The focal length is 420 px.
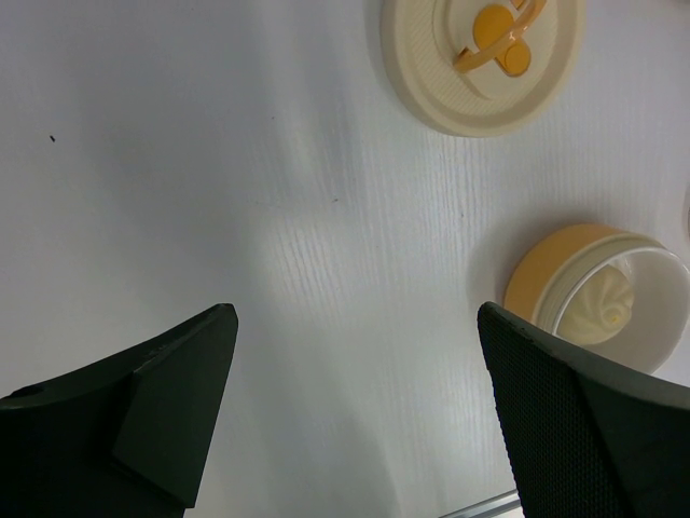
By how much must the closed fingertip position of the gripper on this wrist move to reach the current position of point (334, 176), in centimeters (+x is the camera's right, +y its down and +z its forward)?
(-1.0, -6.8, 10.1)

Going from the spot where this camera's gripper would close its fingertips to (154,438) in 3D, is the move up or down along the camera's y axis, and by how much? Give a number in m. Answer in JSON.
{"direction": "down", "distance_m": 0.020}

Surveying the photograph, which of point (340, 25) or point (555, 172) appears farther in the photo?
point (555, 172)

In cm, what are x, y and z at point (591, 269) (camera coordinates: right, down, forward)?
(14.6, 0.6, 25.3)

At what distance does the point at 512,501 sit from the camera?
38.6cm

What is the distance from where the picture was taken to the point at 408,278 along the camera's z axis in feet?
0.932

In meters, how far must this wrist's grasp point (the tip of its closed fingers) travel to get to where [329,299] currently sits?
0.128

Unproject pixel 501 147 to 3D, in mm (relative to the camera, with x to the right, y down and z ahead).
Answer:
(97, -72, 268)

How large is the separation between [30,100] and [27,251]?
7.9 cm

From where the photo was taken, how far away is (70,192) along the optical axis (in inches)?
8.72

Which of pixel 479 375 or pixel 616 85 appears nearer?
pixel 616 85

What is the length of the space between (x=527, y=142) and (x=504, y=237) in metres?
0.064

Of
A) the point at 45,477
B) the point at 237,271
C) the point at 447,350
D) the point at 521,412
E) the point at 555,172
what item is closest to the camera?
the point at 45,477

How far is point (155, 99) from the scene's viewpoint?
0.216m

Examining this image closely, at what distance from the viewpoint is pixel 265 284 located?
0.263 m

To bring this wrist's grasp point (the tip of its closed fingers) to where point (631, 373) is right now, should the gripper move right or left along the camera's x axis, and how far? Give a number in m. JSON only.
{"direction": "right", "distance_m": 0.056}

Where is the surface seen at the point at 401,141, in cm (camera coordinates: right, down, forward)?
(3.1, -7.1, 25.2)

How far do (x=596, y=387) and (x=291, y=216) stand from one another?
20.0 cm

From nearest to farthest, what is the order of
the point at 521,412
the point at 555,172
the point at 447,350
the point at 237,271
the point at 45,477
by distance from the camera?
the point at 45,477 → the point at 521,412 → the point at 237,271 → the point at 555,172 → the point at 447,350

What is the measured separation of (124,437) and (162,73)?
0.192m

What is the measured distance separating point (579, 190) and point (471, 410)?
186 mm

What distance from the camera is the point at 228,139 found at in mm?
230

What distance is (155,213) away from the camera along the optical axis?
235mm

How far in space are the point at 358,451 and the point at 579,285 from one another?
0.657ft

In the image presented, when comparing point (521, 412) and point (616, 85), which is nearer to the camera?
point (521, 412)

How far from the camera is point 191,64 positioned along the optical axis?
21.5 centimetres

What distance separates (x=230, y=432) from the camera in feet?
0.957
